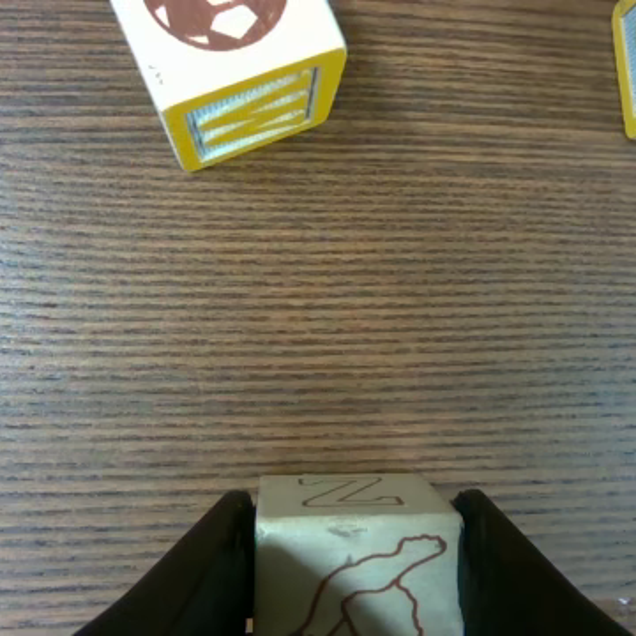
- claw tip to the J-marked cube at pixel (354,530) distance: 1.3 centimetres
